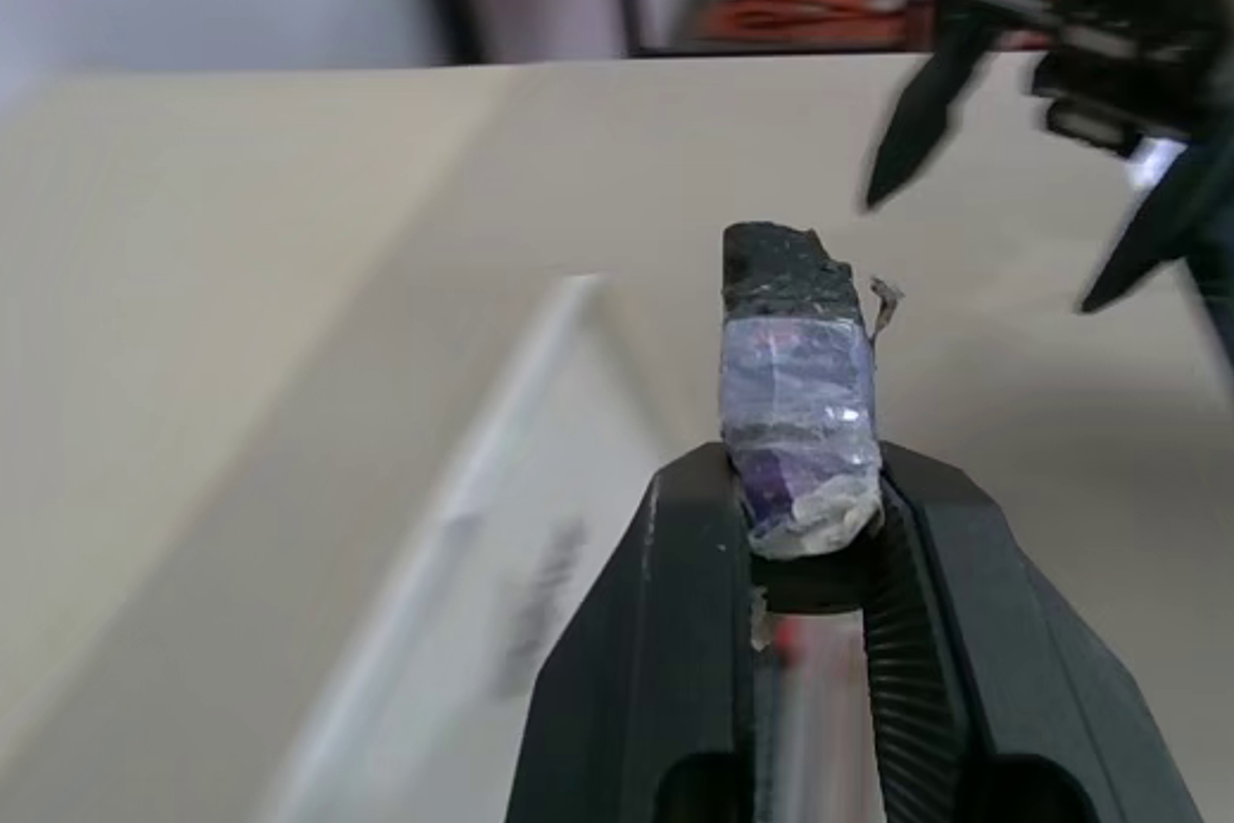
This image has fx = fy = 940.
What gripper opening do I need for the small purple-and-black block? Tell me briefly.
Answer:
0.6 inches wide.
